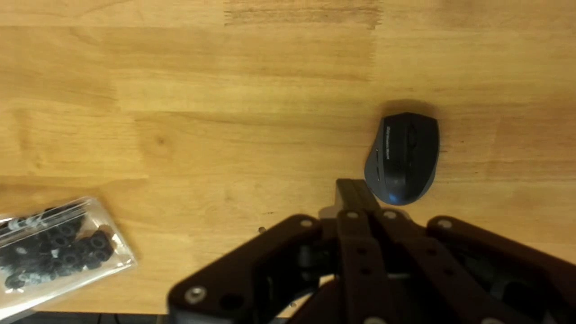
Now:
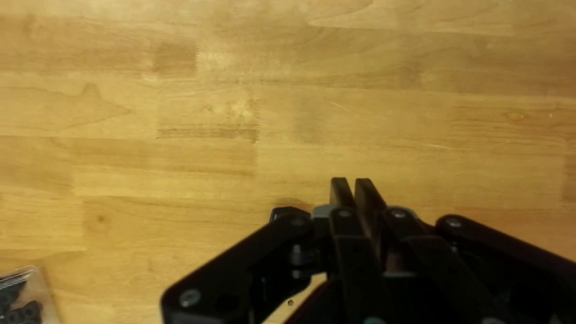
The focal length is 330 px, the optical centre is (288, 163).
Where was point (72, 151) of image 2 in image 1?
[105, 48]
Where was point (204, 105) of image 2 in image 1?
out of view
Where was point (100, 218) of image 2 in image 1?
[159, 140]
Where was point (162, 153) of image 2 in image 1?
[234, 48]
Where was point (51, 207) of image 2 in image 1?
[94, 127]
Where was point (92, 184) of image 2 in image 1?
[142, 96]
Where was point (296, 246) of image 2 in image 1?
on the gripper
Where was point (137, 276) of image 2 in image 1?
[214, 205]
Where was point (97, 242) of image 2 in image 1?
[160, 168]
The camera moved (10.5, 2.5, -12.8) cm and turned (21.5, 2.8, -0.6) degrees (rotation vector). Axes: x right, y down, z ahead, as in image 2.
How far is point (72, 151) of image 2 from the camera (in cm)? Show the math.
In image 1: (105, 48)
Lens distortion: small
With the camera's turn undone = (105, 48) rotated by (-21.5, -2.8, 0.6) degrees = (95, 173)
Shift in x = 95 - 72 = 23 px
Pixels from centre = 95 - 288 = -193 px
Depth = (focal length * move right - pixels from centre * move ahead) / shift = (330 * 10.5 - (-193) * (-12.8)) / 23 = (3465 - 2470.4) / 23 = 994.6 / 23 = 43.2 cm
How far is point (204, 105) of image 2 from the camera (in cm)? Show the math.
In image 1: out of view, so can't triangulate
Depth ≈ 43.5 cm
